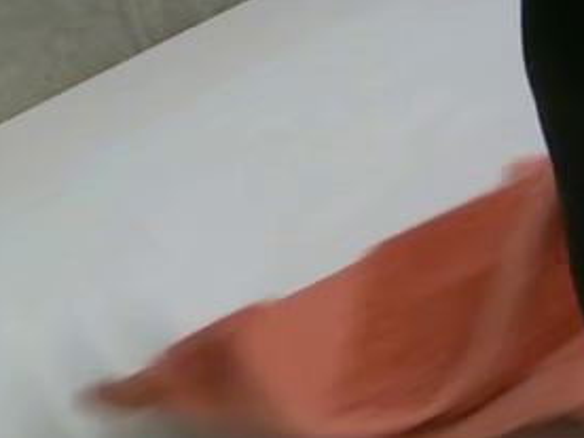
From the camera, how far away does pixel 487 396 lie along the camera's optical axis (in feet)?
0.747

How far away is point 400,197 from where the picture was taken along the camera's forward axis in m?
0.351

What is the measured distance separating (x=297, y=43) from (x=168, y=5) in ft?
0.596

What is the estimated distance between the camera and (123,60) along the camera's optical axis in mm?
707

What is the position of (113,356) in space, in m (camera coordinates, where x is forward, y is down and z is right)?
(0.312, 0.053, -0.069)

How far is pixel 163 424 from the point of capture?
26.9 cm

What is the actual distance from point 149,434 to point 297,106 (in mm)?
254

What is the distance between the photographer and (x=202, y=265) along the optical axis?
0.352m

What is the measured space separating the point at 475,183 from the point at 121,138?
0.863 feet

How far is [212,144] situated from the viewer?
46.7 centimetres

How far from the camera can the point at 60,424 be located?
11.19 inches

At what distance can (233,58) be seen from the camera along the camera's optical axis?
23.70 inches

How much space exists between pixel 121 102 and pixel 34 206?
0.150m

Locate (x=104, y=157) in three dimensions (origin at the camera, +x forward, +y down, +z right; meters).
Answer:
(0.508, -0.038, -0.116)

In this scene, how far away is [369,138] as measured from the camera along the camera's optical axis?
0.410 meters

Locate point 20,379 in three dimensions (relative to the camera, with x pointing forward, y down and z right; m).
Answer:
(0.317, 0.064, -0.108)
